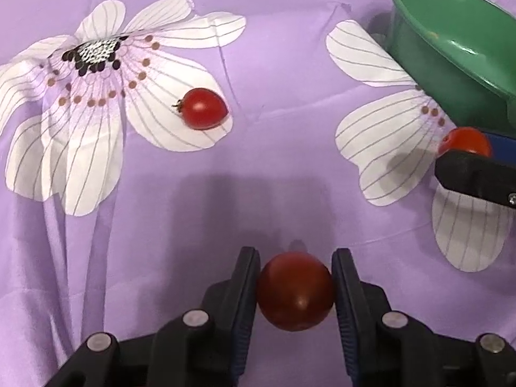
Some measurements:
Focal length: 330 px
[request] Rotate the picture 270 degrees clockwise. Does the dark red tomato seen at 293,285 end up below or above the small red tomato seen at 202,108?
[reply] above
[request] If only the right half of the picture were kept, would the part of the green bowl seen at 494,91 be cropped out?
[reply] no
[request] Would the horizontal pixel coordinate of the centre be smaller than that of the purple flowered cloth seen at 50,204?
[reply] no
